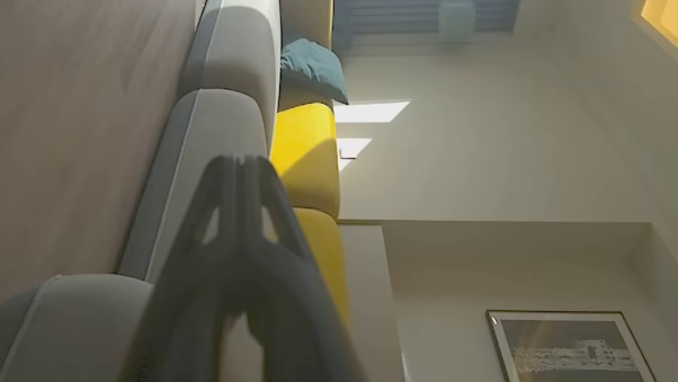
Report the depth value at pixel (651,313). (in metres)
Roughly 2.610 m.

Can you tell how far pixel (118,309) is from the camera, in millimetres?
Roughly 746 mm.

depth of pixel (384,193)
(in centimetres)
Roughly 274.6 cm.

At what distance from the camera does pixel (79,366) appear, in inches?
Roughly 27.0 in.

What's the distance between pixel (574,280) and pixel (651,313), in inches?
Roughly 12.1 in.

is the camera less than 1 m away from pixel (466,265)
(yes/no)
No.

